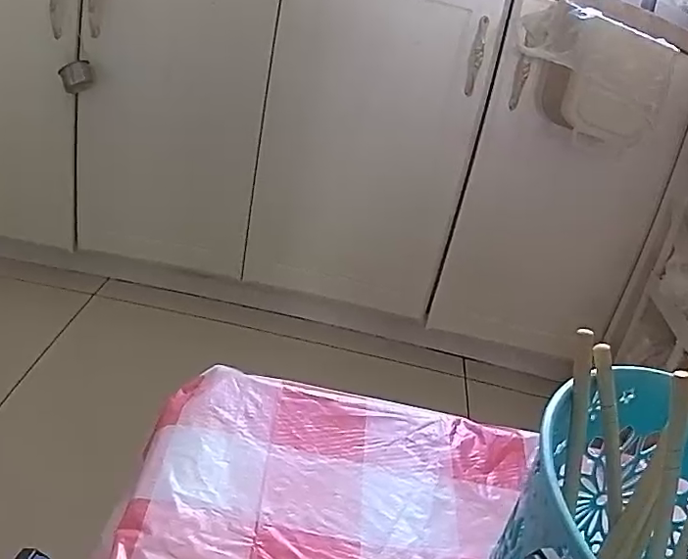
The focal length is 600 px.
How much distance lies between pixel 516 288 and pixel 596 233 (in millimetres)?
188

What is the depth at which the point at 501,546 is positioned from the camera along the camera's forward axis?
6.20 inches

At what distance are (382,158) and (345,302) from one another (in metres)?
0.30

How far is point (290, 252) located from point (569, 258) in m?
0.53

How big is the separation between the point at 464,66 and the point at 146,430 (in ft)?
2.58

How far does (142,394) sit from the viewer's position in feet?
3.14

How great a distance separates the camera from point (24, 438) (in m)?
0.81

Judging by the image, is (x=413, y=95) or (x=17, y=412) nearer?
(x=17, y=412)

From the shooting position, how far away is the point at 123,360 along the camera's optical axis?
3.344 feet

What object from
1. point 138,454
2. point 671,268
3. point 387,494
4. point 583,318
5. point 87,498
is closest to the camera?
point 387,494

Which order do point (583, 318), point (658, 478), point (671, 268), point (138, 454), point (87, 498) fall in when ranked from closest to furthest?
point (658, 478)
point (87, 498)
point (138, 454)
point (671, 268)
point (583, 318)

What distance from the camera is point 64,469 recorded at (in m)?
0.78

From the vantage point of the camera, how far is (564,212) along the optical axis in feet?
3.41

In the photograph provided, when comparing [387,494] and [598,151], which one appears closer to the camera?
[387,494]

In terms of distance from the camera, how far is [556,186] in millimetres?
1019

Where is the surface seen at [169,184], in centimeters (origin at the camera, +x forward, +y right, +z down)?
(110.9, -32.6, -18.8)

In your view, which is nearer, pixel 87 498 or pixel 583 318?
pixel 87 498

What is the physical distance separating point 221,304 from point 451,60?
66.0 cm

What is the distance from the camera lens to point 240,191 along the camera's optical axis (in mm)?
1104

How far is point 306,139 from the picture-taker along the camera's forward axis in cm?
104.6

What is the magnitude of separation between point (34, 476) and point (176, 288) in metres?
0.54

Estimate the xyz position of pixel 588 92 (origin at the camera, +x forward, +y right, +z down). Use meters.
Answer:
(0.830, 0.367, -0.292)

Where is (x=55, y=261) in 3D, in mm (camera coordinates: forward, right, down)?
(1215, -623, -56)
